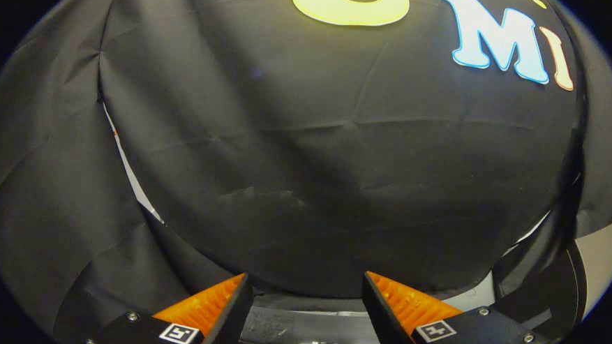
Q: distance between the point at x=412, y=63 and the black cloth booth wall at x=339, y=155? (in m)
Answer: They're about 0.321 metres apart.
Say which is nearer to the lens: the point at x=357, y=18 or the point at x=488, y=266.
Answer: The point at x=357, y=18 is the nearer one.
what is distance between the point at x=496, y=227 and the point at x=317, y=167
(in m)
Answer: It comes to 0.761 metres.
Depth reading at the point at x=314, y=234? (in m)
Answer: The point at x=314, y=234 sits about 0.669 metres away.
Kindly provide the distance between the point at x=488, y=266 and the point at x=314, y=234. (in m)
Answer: ~0.926 metres
